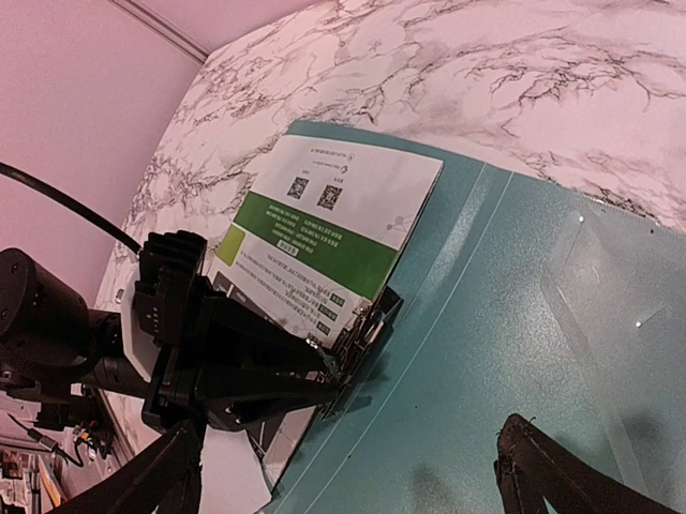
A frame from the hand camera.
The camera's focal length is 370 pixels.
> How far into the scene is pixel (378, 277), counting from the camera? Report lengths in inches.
about 9.7 inches
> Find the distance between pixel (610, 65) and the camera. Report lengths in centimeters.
about 18.6 centimeters
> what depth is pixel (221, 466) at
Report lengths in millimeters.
about 279 millimeters
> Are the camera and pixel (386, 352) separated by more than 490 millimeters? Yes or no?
no
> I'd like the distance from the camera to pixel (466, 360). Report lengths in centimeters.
about 19.3 centimeters
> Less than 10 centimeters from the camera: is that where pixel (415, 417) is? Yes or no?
no
